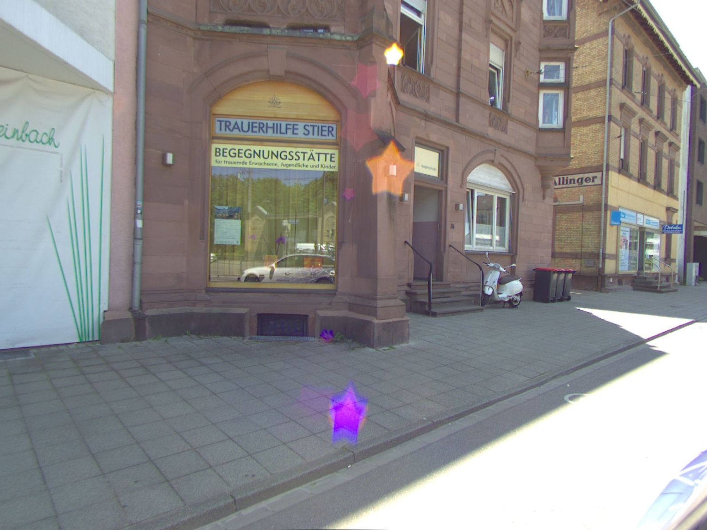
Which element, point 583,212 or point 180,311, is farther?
point 583,212

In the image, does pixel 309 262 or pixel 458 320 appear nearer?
pixel 309 262

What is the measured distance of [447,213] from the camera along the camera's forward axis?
11.2m

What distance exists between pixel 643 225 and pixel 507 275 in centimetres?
1624

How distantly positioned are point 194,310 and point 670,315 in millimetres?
12373

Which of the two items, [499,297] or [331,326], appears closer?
[331,326]

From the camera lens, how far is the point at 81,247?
18.5 feet

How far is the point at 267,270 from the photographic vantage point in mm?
7612

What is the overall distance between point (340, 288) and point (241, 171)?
8.49 ft

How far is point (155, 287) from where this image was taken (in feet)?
20.9

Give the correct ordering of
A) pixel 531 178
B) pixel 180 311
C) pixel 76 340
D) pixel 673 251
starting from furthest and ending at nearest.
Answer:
pixel 673 251 → pixel 531 178 → pixel 180 311 → pixel 76 340

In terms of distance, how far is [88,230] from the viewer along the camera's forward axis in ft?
18.7

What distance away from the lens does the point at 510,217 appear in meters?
14.0

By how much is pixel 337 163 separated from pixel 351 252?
1462mm

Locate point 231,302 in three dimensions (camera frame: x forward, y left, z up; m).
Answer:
(6.79, 1.91, -0.57)

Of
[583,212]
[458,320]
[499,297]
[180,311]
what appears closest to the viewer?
[180,311]

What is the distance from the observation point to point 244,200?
7469 millimetres

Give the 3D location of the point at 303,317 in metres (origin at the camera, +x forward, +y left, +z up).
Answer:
(7.02, 0.81, -0.81)

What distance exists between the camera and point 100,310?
19.2ft

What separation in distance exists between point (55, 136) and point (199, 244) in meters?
2.29

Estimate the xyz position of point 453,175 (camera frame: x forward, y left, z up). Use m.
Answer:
(11.30, -2.55, 2.21)

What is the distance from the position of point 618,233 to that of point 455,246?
13137 mm

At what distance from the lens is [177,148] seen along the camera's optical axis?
6.52m
